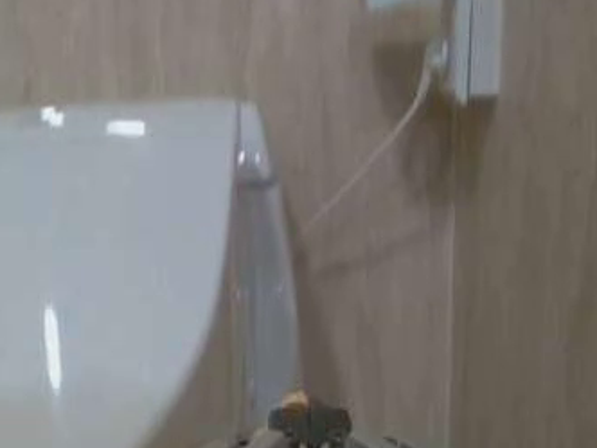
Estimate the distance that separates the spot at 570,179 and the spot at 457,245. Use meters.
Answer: Straight line: 0.244 m.
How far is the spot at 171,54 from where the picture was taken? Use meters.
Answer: That's 0.759 m.
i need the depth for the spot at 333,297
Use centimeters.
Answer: Looks like 81.2 cm.
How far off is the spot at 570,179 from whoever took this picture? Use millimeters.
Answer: Maybe 582 mm.
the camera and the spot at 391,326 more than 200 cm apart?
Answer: No
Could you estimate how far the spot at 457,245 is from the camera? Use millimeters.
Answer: The spot at 457,245 sits about 814 mm away.
